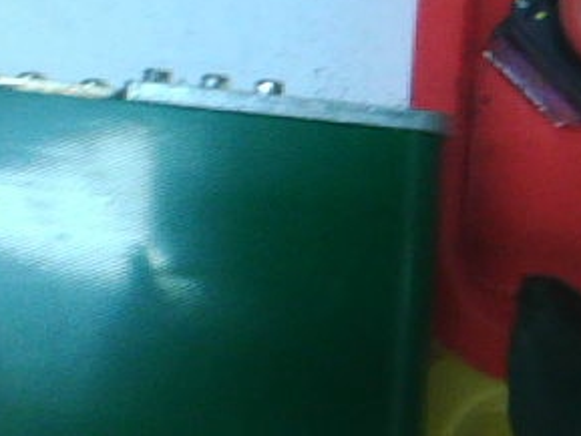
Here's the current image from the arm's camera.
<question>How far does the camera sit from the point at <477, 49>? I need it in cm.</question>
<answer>30.5 cm</answer>
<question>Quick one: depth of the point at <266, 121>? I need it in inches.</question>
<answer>9.2 in</answer>
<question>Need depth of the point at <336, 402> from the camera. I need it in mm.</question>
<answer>236 mm</answer>
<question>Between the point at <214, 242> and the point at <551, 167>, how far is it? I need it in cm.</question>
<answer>12.1 cm</answer>
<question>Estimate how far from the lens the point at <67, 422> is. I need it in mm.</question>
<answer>232 mm</answer>
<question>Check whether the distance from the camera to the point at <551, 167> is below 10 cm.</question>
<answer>no</answer>
